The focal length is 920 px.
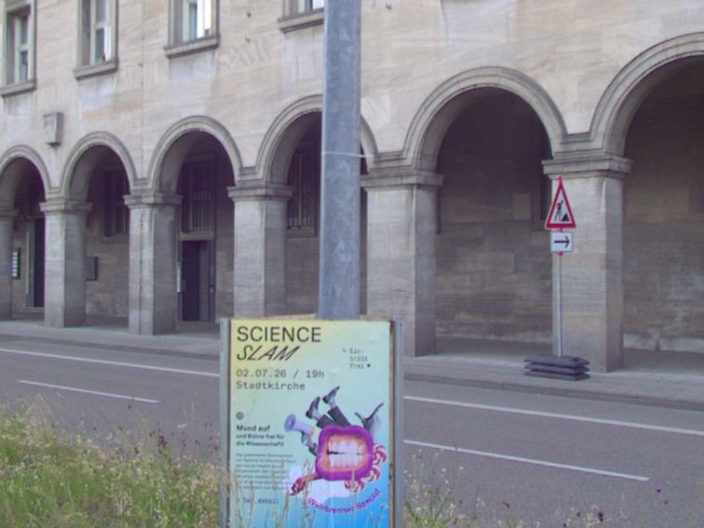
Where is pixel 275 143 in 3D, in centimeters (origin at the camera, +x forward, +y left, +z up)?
(1904, 162, 246)

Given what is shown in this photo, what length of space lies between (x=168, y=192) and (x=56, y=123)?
437 cm

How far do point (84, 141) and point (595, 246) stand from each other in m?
13.9

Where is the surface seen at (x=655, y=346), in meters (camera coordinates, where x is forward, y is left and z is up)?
(17.66, -5.65, -1.48)

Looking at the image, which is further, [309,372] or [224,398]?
[309,372]

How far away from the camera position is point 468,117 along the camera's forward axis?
20160 mm

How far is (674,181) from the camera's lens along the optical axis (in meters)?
17.5

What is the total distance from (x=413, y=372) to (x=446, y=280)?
18.4ft

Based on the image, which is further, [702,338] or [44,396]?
[702,338]

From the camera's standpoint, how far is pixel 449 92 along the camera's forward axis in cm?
1637

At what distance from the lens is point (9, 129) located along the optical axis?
25.3 meters

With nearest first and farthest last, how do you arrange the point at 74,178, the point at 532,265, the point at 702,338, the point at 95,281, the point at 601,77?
the point at 601,77 < the point at 702,338 < the point at 532,265 < the point at 74,178 < the point at 95,281

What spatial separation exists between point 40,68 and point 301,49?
9.58 meters

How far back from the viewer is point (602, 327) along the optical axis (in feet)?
48.3

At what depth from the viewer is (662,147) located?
17.6 metres

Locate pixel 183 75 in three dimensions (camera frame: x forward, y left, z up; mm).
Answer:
(20798, 3892, 4204)

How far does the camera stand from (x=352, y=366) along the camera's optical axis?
16.0 meters

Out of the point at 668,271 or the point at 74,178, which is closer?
the point at 668,271

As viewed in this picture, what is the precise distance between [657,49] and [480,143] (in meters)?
6.17

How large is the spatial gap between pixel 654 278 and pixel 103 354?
36.3ft

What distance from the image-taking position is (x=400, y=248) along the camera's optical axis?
17068 mm

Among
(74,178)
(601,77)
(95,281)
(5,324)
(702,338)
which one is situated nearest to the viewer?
(601,77)

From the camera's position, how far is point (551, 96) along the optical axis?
15.2 m
